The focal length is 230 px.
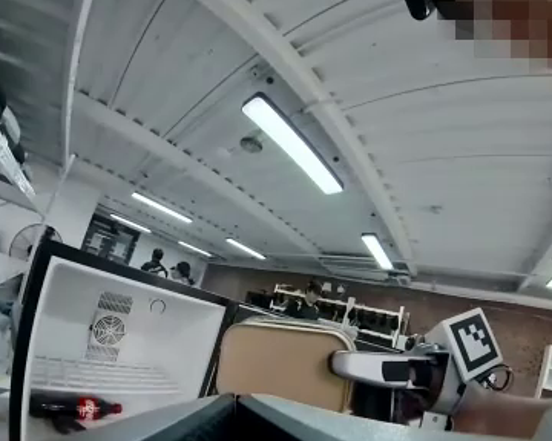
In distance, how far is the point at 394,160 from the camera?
2246 millimetres

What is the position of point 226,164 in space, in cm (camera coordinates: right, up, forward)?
(-63.7, 75.7, 309.0)

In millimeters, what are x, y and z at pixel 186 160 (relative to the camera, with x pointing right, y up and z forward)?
(-1156, 849, 3002)

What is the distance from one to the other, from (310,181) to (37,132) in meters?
2.681

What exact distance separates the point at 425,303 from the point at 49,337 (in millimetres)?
5059

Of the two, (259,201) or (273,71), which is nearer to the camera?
(273,71)

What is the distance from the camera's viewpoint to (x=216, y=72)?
182.0 cm

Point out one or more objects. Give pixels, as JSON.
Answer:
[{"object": "ribbed white ceiling", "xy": [197, 35]}]

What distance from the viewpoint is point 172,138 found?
2.745 metres

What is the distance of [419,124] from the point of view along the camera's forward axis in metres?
1.797

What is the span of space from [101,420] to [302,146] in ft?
6.611

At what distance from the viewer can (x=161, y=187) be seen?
404.6 centimetres

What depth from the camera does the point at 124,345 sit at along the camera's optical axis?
1.516 feet

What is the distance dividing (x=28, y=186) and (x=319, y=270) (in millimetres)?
4799

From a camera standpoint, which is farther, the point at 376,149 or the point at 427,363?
the point at 376,149

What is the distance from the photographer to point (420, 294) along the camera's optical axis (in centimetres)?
404.0

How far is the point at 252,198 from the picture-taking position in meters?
3.782
